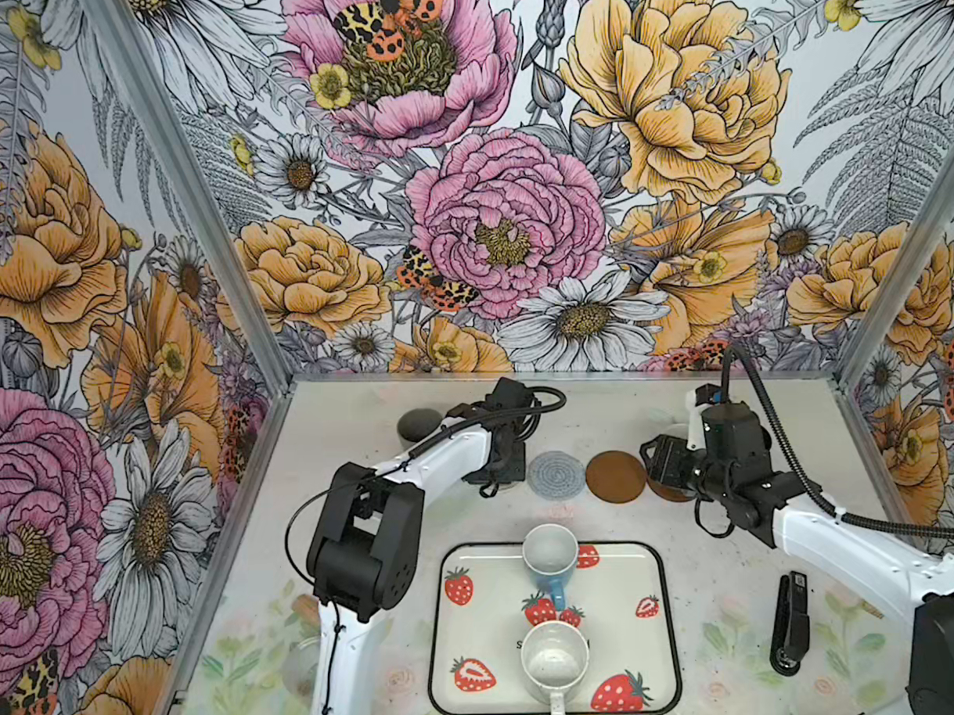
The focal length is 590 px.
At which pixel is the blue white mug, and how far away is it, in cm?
(551, 550), 92.8 cm
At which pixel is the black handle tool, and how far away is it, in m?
(790, 639), 0.835 m
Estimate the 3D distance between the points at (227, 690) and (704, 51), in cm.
112.1
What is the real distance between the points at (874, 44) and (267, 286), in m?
1.05
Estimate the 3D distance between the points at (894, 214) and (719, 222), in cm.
29.7
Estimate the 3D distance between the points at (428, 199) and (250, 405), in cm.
54.3
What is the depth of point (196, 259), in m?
0.99
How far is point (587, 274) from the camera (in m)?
1.10
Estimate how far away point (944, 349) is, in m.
0.99
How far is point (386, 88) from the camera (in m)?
0.87
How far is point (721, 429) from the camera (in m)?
0.70
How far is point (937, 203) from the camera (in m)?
0.97
